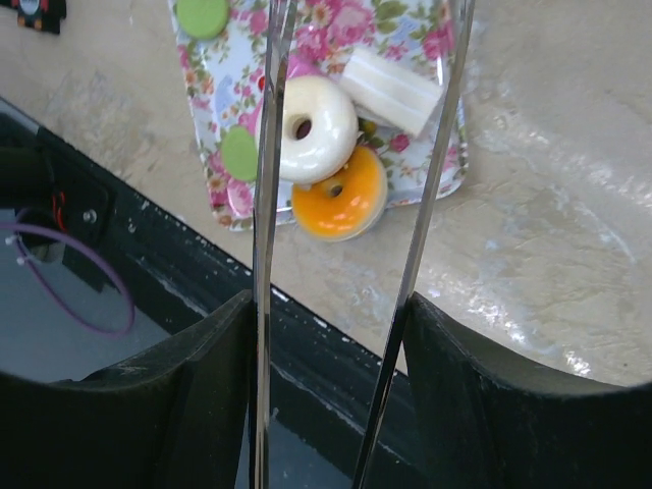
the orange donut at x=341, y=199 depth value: 26.5 cm
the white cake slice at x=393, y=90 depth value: 25.1 cm
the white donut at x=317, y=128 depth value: 24.3 cm
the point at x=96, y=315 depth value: 44.5 cm
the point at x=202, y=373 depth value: 8.3 cm
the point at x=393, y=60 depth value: 27.5 cm
